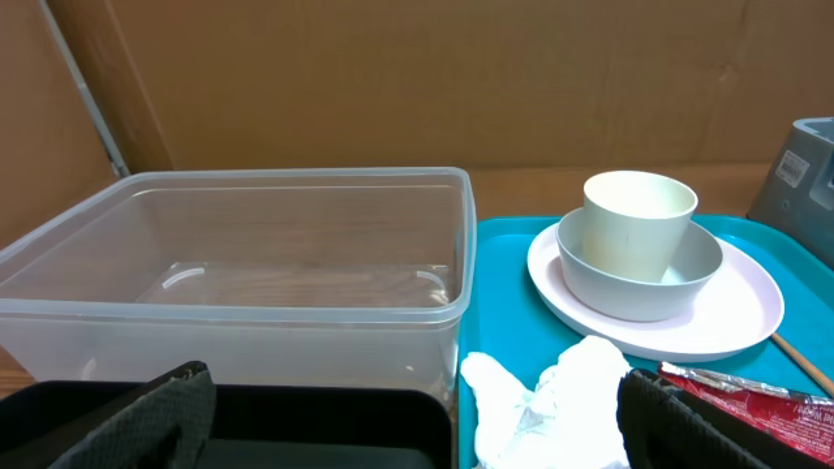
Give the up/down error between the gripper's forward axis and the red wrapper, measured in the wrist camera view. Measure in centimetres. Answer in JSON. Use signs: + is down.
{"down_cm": 11.1}

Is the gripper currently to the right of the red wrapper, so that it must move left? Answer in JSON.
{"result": false}

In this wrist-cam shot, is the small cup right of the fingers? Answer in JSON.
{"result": true}

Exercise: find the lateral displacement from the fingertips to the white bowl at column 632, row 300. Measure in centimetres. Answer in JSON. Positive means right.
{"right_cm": 15.3}

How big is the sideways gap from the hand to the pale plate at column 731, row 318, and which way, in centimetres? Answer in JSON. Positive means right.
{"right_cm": 22.7}

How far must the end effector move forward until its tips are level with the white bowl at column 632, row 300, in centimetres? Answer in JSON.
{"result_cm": 17.8}

